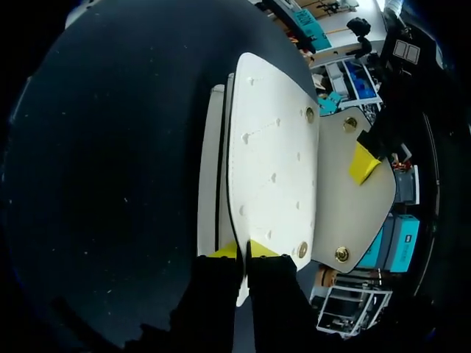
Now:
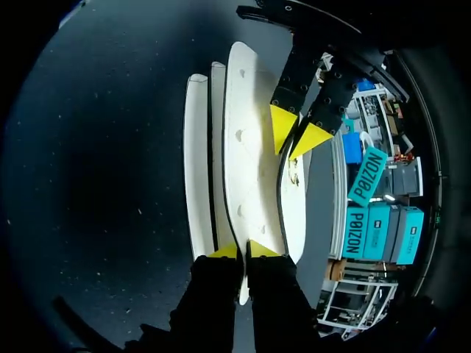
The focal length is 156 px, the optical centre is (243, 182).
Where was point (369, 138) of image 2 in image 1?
hidden
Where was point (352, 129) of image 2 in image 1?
hidden
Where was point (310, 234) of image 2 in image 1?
hidden
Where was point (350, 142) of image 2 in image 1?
hidden
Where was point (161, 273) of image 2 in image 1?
[141, 259]
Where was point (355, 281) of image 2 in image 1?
[349, 287]
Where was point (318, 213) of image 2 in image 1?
hidden
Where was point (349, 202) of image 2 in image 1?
hidden
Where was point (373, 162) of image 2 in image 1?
hidden
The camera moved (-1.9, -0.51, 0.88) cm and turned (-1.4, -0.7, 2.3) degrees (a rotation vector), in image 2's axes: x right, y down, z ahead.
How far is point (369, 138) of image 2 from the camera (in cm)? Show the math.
Same point in image 1: hidden, so can't triangulate
Depth ~ 94.5 cm
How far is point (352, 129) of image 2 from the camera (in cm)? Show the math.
Same point in image 1: hidden, so can't triangulate
Depth ~ 151.6 cm
